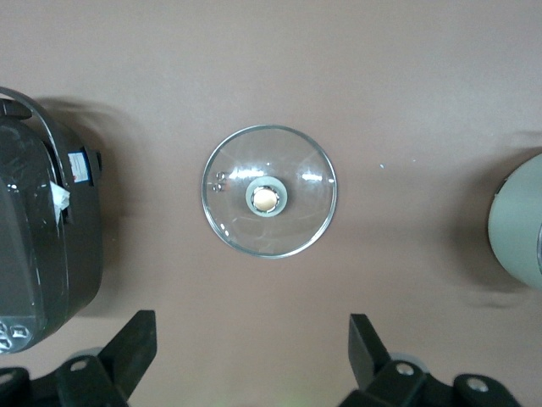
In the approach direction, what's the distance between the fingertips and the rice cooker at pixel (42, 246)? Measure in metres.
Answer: 0.276
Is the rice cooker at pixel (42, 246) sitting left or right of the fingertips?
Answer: left
